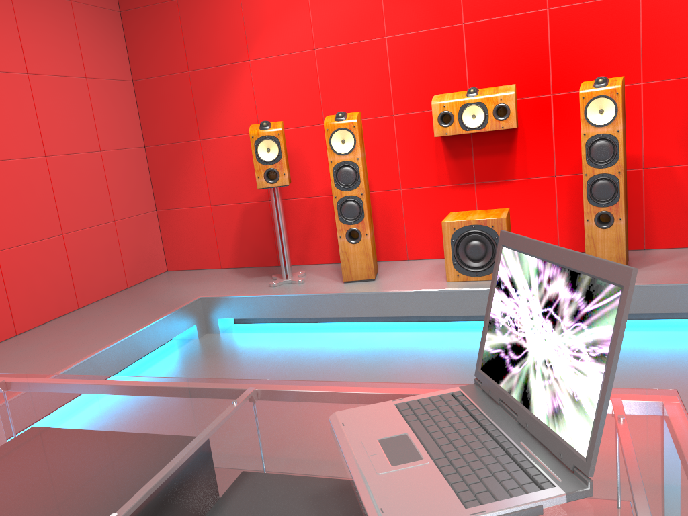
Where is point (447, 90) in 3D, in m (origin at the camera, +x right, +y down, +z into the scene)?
(0.67, -1.08, 3.84)

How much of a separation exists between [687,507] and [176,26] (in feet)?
14.6

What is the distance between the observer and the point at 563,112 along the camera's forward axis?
366 centimetres

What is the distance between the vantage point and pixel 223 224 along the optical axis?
4584 mm

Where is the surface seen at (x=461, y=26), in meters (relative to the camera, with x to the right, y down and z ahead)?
(0.73, -1.45, 3.73)

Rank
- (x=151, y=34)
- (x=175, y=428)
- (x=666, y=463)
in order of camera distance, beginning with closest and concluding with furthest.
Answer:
1. (x=666, y=463)
2. (x=175, y=428)
3. (x=151, y=34)

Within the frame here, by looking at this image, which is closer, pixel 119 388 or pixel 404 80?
pixel 119 388

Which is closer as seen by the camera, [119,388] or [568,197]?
[119,388]

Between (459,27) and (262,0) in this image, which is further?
(262,0)

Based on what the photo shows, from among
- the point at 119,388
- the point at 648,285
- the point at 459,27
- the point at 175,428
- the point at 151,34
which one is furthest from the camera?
the point at 151,34

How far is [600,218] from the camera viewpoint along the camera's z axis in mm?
3453

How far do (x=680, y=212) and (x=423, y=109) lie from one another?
66.4 inches

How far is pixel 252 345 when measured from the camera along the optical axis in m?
3.57

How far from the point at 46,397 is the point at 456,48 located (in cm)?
326

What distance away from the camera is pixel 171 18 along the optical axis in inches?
170

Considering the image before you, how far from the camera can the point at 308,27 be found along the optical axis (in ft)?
13.2

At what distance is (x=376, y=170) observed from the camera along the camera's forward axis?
13.5ft

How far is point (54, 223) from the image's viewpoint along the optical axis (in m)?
3.77

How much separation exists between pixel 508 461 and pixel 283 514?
31 centimetres

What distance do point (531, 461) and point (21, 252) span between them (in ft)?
11.5

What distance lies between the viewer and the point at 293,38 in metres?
4.08

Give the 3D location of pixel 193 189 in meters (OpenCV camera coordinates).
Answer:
(-1.16, -0.53, 4.60)

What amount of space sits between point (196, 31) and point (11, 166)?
1620mm
